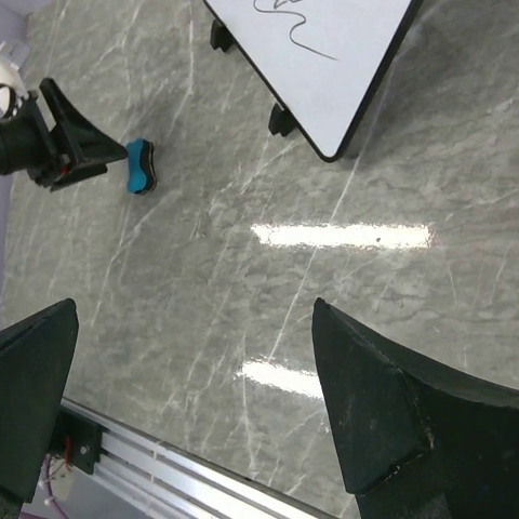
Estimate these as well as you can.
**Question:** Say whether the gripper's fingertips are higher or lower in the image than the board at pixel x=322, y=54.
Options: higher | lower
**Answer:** lower

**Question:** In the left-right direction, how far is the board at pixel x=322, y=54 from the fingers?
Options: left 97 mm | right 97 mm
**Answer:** right 97 mm

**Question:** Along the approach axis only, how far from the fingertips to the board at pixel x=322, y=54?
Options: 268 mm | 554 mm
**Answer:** 268 mm

